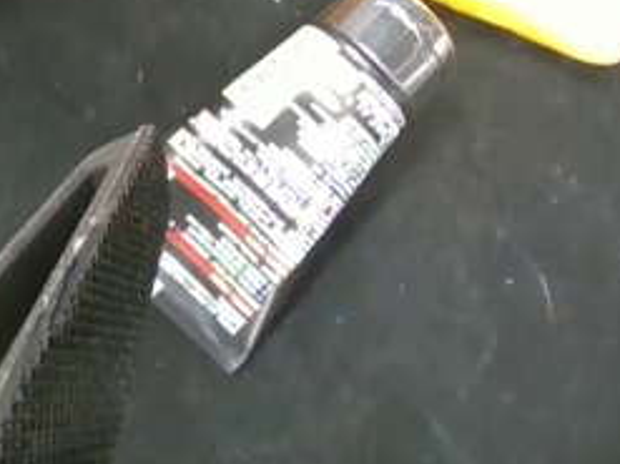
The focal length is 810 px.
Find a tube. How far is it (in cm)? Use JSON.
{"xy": [284, 174], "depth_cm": 25.9}
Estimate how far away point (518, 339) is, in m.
0.292
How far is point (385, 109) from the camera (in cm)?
26.5
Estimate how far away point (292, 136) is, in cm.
25.9
